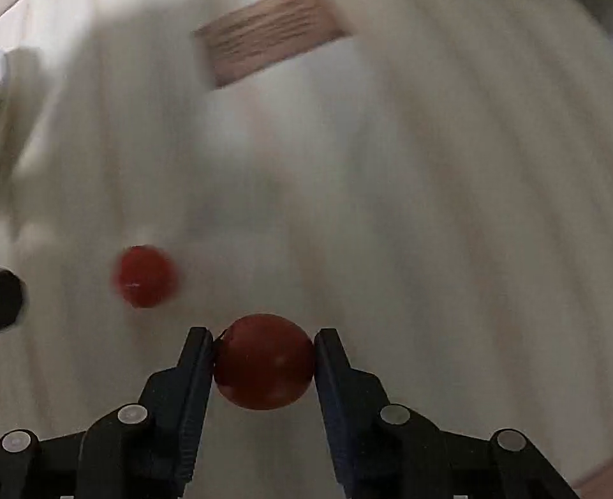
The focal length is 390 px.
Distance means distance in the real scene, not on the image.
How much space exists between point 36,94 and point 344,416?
27.0 cm

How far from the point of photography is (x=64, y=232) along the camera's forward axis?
0.179m

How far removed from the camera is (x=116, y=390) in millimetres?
157

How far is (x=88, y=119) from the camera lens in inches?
7.50

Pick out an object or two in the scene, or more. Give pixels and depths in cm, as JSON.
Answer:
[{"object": "table", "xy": [457, 252], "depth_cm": 14.2}]

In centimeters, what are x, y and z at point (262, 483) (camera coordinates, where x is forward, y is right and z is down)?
(13.8, -1.5, 9.4)

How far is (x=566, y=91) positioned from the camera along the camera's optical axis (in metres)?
0.143

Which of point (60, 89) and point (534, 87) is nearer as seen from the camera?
point (534, 87)

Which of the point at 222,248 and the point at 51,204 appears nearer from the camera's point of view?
the point at 222,248

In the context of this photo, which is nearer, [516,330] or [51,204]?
[516,330]

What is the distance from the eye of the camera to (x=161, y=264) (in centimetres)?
14.7

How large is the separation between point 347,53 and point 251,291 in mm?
114

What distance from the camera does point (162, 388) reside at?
0.274 feet

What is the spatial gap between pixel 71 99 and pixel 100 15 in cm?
7.2

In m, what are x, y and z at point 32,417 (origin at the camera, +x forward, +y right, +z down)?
(0.164, -0.146, 0.094)

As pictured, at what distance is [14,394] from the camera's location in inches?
6.65

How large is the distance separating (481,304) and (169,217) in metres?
0.134

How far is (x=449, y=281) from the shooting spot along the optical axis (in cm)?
14.1
